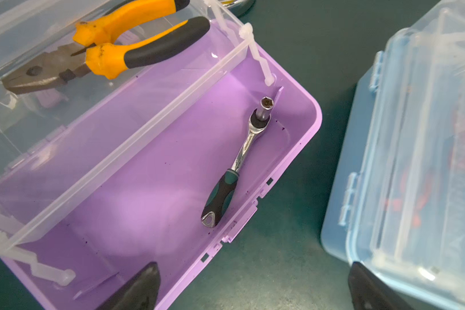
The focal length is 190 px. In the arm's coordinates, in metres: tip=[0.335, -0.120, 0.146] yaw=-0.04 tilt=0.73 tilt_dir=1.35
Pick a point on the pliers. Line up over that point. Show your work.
Pliers: pixel (93, 54)
Spot straight below the gripper: (237, 243)
Offset right in the image ≈ -0.123 m
Offset up in the image ≈ 0.145 m
Image right, in the arm's axes = (cos(yaw), sin(yaw)) = (cos(-0.04), sin(-0.04)) = (0.999, -0.040)
Image up, in the arm's axes = (-sin(yaw), cos(yaw)) = (0.040, 0.999)
Move = offset right × image right + offset up × image up = -0.123 × (0.999, -0.040) + 0.145 × (0.040, 0.999) = (-0.117, 0.150) m
New position = tip + move = (0.335, -0.120) + (-0.117, 0.150) = (0.218, 0.030) m
Distance to move = √((-0.117)² + 0.150²) = 0.190 m
Already lined up (within 0.02 m)? 0.190 ≥ 0.02, so no
